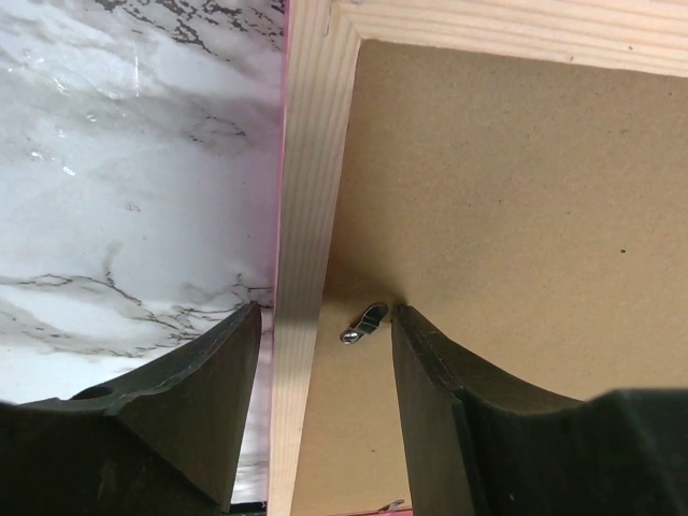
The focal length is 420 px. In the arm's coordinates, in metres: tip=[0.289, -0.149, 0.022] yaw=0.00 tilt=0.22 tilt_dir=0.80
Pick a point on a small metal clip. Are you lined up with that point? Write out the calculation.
Small metal clip: pixel (376, 312)
Where the gripper would land: (328, 312)
Offset right in the picture ≈ 0.017 m
Offset up in the picture ≈ -0.002 m
Picture right, in the arm's axes = (cos(yaw), sin(yaw)) = (cos(0.00), sin(0.00)) = (1.000, 0.000)
Picture up, in the arm's axes = (-sin(yaw), cos(yaw)) = (0.000, 1.000)
Move = offset right × picture right + offset up × picture up = 0.017 × (1.000, 0.000) + (-0.002) × (0.000, 1.000) = (0.017, -0.002) m
Goal = tip + move = (0.289, -0.149) + (0.017, -0.002) = (0.306, -0.151) m
Distance to move = √(0.017² + (-0.002)²) = 0.017 m
Lined up (within 0.02 m)? 0.017 < 0.02, so yes
